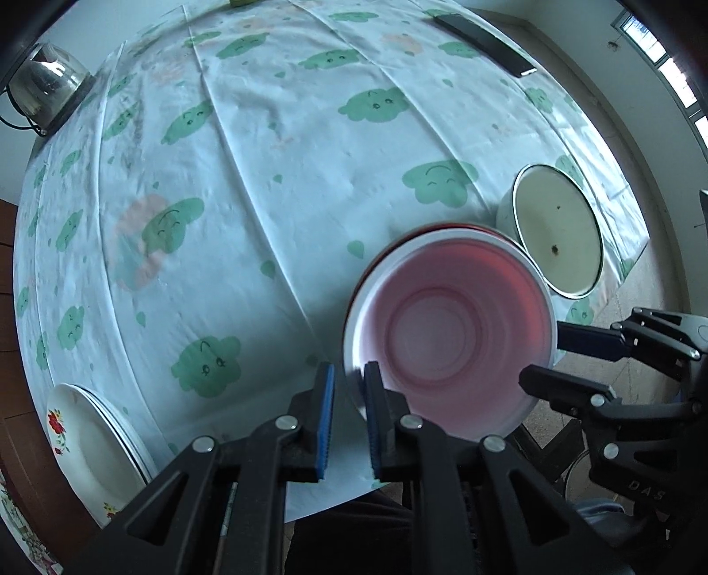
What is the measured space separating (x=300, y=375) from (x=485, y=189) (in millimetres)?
212

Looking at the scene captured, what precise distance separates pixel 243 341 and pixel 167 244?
10.8 centimetres

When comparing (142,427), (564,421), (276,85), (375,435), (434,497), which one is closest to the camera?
(434,497)

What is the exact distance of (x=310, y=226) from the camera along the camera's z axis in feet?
0.624

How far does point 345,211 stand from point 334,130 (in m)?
0.081

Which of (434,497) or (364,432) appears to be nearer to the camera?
(434,497)

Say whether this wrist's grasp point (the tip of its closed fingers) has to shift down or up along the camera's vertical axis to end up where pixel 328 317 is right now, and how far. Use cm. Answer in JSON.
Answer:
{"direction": "up", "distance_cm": 2.4}

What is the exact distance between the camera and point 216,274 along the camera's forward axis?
0.614ft

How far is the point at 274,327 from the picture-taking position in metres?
0.185

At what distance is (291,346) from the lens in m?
0.184

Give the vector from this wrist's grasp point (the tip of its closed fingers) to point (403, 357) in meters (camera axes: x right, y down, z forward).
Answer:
(0.037, 0.001, 0.039)

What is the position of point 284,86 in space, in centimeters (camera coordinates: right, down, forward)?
(-6.2, -21.5, 20.1)

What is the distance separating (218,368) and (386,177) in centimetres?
19.4

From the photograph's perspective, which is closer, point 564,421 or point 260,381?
point 260,381

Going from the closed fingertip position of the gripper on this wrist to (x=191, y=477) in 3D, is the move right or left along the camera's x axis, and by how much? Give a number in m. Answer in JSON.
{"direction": "left", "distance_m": 0.041}

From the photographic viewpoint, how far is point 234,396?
181mm

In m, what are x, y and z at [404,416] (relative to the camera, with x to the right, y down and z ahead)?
(0.019, 0.037, 0.081)

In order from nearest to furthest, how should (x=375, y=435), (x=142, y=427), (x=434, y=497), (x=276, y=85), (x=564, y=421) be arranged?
(x=434, y=497) → (x=375, y=435) → (x=142, y=427) → (x=276, y=85) → (x=564, y=421)

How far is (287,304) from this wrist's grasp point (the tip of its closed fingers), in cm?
7.7

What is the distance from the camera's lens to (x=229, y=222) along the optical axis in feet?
0.624

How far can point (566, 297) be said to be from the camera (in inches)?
5.65

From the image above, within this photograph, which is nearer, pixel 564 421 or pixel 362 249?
pixel 362 249

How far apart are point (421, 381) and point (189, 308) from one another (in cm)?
17.8

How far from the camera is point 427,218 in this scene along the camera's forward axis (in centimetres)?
19.2

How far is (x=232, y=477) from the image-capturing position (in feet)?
0.215

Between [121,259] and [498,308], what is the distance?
30.9 centimetres

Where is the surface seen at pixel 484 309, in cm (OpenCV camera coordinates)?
(8.7, 0.5, 15.5)
